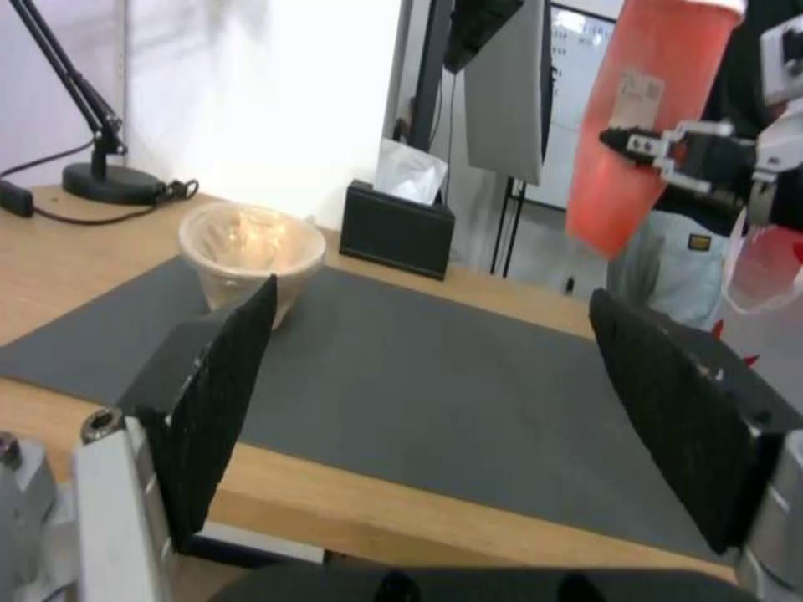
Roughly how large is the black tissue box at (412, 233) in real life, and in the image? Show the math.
Physical size ≈ 19.1 cm
Edges: (344, 215), (450, 243)
Apparent size = sqrt((450 - 344)^2 + (243 - 215)^2) = 110 px
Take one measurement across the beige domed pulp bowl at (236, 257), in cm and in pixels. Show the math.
Physical size ≈ 11.7 cm
Edges: (179, 239), (306, 280)
Apparent size = sqrt((306 - 179)^2 + (280 - 239)^2) = 133 px
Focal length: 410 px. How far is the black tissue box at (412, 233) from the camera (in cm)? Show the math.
Depth = focal length * physical size / apparent size = 410 * 19.1 / 110 = 71.2 cm
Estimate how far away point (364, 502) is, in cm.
27.1
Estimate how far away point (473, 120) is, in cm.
197.0
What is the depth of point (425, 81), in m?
0.927
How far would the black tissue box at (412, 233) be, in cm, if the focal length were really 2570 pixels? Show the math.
Depth = focal length * physical size / apparent size = 2570 * 19.1 / 110 = 446.2 cm
